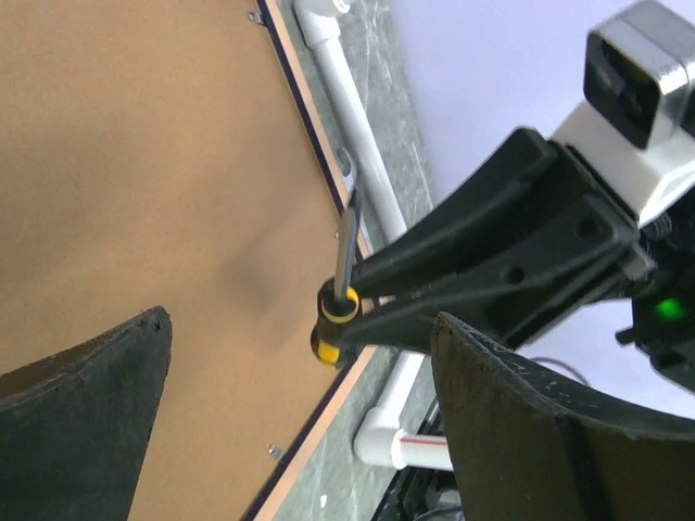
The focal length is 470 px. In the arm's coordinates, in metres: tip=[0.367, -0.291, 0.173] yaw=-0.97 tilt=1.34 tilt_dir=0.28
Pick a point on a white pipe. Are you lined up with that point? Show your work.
White pipe: pixel (376, 444)
Spot straight below the gripper: (73, 345)
Offset right in the image ≈ 0.279 m
Offset up in the image ≈ -0.062 m
Image right, in the arm's axes = (cos(yaw), sin(yaw)) = (cos(-0.97), sin(-0.97)) = (0.565, -0.825)
Image up, in the arm's axes = (-sin(yaw), cos(yaw)) = (0.825, 0.565)
Move = offset right · image right + offset up · image up = 0.279 · (0.565, -0.825) + (-0.062) · (0.825, 0.565) = (0.106, -0.265) m
Target = tip + move = (0.367, -0.291) + (0.106, -0.265) = (0.473, -0.556) m
Distance to move = √(0.106² + (-0.265)²) = 0.285 m
Lined up (within 0.02 m)? 0.285 ≥ 0.02, so no
